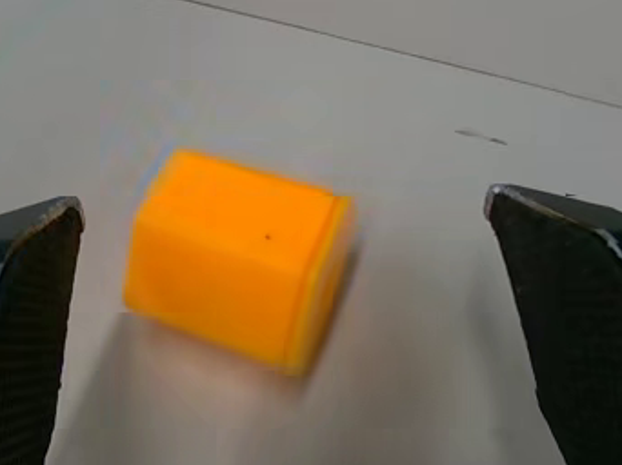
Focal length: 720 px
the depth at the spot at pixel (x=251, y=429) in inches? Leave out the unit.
4.5
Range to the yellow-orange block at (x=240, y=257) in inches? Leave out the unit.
4.1
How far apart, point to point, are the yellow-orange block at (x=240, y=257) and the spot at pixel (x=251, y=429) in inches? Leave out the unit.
1.1
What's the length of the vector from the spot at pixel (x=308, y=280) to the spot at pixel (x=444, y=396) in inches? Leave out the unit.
1.3
